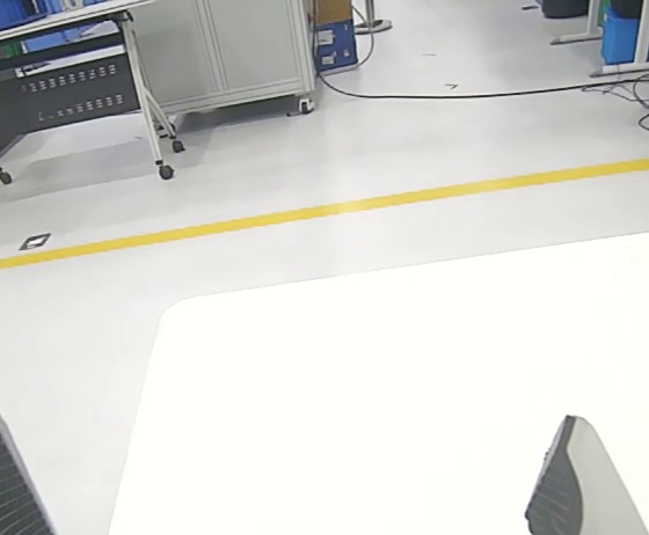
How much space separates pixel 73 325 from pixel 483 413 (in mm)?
1789

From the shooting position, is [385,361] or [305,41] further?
[305,41]

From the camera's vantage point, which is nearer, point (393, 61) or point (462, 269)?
point (462, 269)

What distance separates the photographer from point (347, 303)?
0.478 m

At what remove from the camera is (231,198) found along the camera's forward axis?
245.6 centimetres

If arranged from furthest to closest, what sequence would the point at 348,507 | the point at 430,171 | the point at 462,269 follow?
the point at 430,171
the point at 462,269
the point at 348,507

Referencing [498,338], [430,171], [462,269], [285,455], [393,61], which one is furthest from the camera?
[393,61]

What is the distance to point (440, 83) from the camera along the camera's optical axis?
10.451 ft

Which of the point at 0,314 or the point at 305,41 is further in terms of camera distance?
the point at 305,41

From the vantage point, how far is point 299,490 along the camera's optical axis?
1.075ft

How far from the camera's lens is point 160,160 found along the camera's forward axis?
2.758 m

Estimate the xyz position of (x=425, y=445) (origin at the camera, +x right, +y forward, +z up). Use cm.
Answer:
(6.6, 34.7, -11.3)

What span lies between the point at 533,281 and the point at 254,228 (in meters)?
1.796

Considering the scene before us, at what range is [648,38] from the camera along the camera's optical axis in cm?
279.7

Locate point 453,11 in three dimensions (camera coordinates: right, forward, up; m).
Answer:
(0.911, 4.410, 1.793)

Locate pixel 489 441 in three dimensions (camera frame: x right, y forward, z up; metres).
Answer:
(0.106, 0.343, -0.109)

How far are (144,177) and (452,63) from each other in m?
1.842

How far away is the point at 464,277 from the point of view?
1.607 ft

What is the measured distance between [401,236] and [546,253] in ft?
4.897

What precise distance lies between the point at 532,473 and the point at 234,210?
2132mm

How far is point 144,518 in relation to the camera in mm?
322

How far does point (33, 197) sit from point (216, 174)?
100.7 cm

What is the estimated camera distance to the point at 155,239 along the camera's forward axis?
227.5 cm
